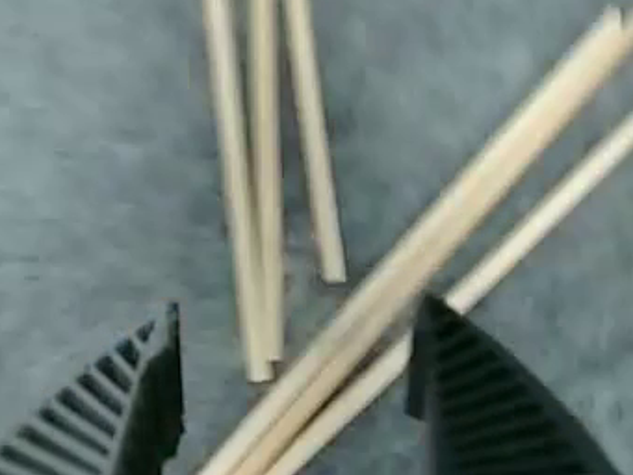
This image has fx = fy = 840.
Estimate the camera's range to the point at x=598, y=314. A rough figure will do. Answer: About 196 millimetres
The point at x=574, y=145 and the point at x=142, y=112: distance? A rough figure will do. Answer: About 99 millimetres
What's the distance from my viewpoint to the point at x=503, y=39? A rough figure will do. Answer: About 194 millimetres
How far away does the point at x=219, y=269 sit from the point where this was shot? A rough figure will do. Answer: About 195 millimetres
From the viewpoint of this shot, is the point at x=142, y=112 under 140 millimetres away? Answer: No
